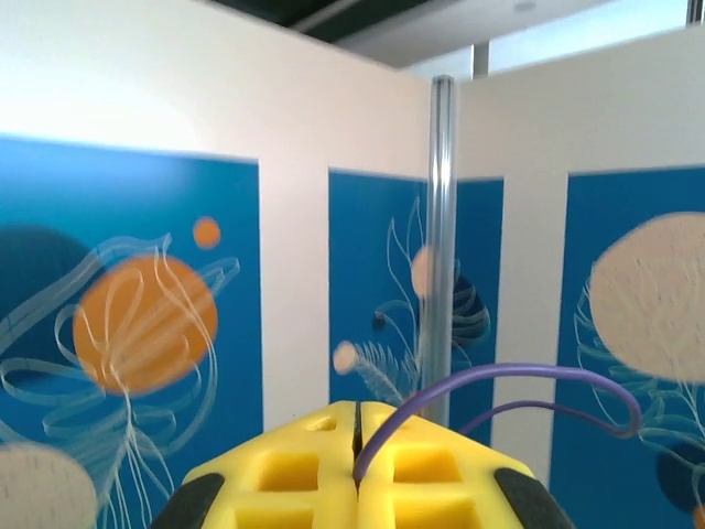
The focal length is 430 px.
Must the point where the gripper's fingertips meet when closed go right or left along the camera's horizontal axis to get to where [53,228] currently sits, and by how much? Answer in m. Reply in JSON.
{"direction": "left", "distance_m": 0.304}

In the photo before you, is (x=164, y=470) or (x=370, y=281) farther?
(x=370, y=281)

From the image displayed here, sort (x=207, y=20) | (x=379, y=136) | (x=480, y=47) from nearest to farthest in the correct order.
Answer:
(x=207, y=20)
(x=379, y=136)
(x=480, y=47)

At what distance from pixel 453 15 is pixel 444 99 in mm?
2495

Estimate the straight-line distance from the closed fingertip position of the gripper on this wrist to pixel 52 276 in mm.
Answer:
459

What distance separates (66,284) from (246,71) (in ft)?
1.10

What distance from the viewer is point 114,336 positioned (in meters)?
0.48

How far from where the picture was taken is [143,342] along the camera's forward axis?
19.74 inches

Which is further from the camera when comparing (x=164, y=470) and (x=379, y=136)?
(x=379, y=136)

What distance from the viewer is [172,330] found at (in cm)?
52.4

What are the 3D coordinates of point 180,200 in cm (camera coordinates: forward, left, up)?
(51.8, 20.7, 7.6)

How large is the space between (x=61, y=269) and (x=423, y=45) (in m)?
3.36

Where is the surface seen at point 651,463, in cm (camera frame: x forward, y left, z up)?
(62.9, -43.8, -29.3)

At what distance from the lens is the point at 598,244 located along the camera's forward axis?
0.66 meters

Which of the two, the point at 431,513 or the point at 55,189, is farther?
the point at 55,189

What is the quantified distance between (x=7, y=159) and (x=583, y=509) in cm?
91.3

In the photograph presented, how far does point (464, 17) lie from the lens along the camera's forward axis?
2854mm

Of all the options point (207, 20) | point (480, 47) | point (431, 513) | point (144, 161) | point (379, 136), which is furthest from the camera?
point (480, 47)

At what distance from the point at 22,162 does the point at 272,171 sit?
0.926ft

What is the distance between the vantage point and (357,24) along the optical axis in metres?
3.12

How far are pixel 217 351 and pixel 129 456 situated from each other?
0.15m

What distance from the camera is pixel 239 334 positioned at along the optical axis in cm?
58.7

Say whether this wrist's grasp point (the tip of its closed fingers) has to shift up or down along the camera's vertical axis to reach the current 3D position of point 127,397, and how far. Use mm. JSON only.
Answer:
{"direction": "down", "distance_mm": 118}

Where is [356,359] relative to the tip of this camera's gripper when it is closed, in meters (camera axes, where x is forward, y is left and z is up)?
(0.652, -0.004, -0.130)

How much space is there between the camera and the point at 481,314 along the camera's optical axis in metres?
0.82

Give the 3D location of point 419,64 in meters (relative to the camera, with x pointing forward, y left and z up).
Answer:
(3.537, -0.541, 1.635)

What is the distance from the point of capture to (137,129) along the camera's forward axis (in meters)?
0.48
